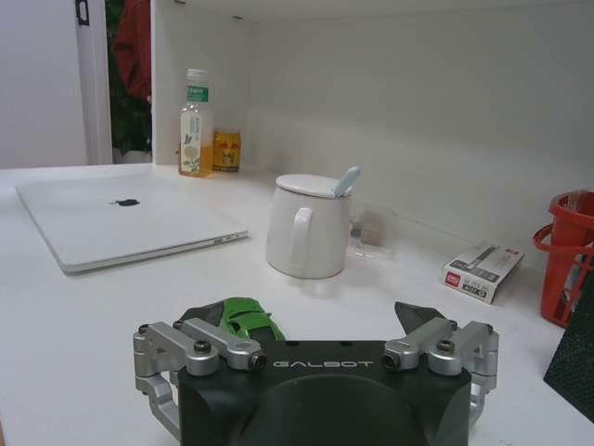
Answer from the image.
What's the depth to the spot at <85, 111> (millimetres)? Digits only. 1902
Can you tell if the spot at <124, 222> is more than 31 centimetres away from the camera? Yes.
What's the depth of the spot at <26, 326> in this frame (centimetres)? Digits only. 26.9
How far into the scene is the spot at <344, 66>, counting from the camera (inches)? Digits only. 26.8
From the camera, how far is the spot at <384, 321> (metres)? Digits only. 0.332
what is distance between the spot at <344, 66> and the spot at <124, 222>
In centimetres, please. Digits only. 48.5
